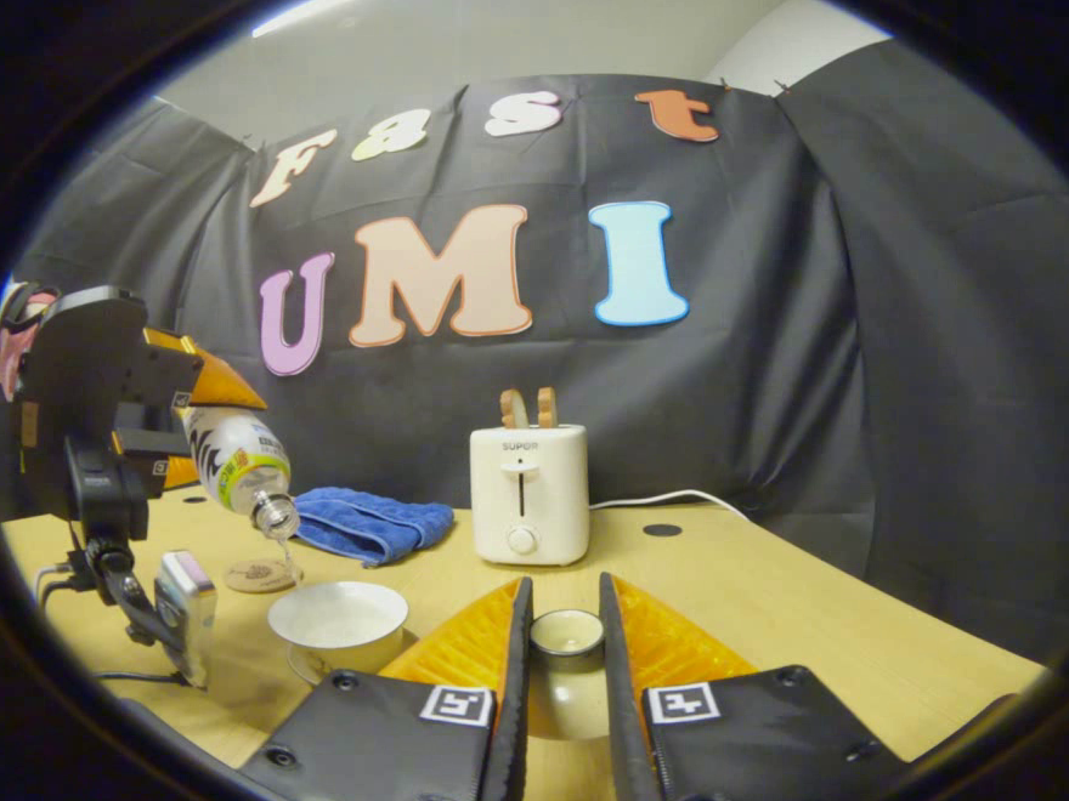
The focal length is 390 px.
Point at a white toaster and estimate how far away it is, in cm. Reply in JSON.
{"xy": [527, 493], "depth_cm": 42.5}
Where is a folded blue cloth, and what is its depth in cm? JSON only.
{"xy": [367, 522], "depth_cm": 46.5}
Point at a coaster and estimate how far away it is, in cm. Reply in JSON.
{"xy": [259, 574], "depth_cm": 30.3}
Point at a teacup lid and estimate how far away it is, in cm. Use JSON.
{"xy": [566, 676], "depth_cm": 10.6}
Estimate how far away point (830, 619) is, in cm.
23.1
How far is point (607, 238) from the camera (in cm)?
71.5
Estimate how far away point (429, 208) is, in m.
0.719
